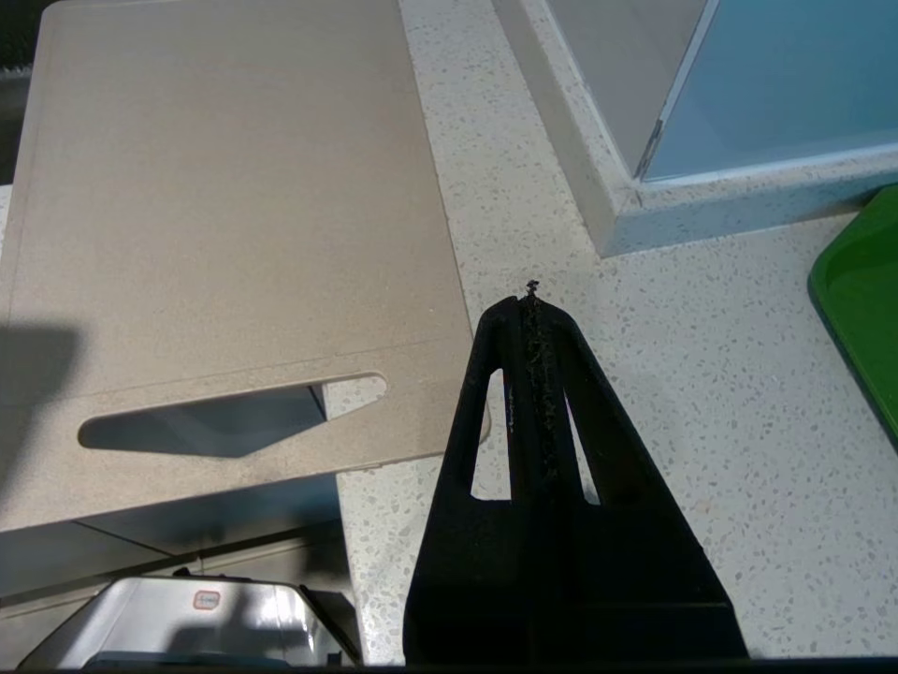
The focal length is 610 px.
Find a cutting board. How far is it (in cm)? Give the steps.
Position in the image: (226, 258)
Opposite edges: (1, 266), (456, 266)
Apparent size = 456 − 1 = 455 px
Actual size ≈ 24.3 cm
Distance from the camera = focal length × actual size ÷ apparent size = 610 × 24.3 ÷ 455 = 32.6 cm
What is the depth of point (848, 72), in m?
0.288
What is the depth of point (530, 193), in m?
0.365
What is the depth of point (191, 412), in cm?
29.8
